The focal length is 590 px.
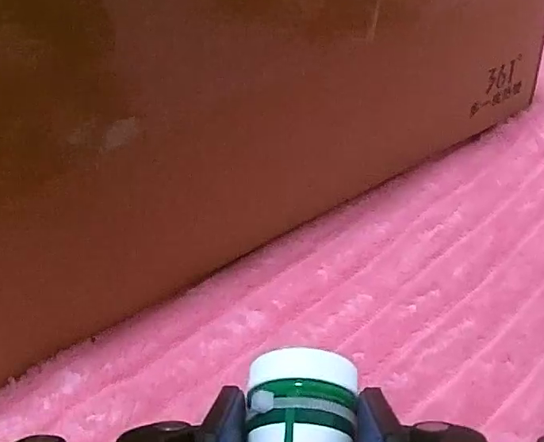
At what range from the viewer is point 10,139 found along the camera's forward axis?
0.134m

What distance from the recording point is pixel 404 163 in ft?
0.765

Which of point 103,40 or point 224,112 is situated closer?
point 103,40

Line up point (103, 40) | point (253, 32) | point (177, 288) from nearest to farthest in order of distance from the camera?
point (103, 40), point (253, 32), point (177, 288)

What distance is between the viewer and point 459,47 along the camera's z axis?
0.210m

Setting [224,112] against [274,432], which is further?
[224,112]

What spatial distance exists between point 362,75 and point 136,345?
0.115 metres

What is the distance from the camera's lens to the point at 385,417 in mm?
122

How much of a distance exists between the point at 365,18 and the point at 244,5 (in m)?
0.045

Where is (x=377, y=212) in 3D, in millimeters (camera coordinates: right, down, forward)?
(40, -3, 225)

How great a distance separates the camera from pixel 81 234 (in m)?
0.163

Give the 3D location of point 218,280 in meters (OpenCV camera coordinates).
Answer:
(-0.019, 0.021, 0.206)

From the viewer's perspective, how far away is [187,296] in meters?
0.202

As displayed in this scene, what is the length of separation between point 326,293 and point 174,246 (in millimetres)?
53

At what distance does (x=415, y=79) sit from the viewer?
0.206 metres

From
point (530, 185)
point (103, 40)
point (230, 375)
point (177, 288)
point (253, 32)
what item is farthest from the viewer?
point (530, 185)

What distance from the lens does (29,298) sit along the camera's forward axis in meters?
0.165

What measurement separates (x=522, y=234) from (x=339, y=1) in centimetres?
11.2

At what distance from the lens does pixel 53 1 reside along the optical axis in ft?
0.395

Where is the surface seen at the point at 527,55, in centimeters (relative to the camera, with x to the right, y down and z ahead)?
(11.3, -7.5, 24.0)

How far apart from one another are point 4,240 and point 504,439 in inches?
5.91

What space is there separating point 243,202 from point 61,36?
87 mm

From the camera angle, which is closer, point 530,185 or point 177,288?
point 177,288
